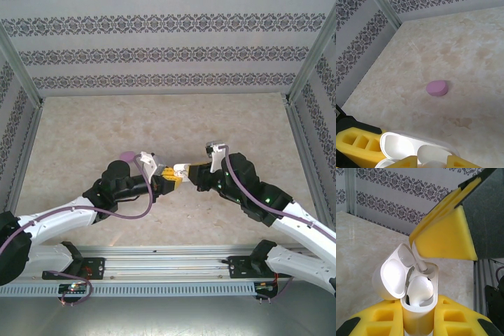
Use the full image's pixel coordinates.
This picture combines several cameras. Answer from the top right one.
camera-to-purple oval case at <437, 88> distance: 44.5 cm
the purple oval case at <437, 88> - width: 4.4 cm
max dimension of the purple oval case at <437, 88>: 6.3 cm
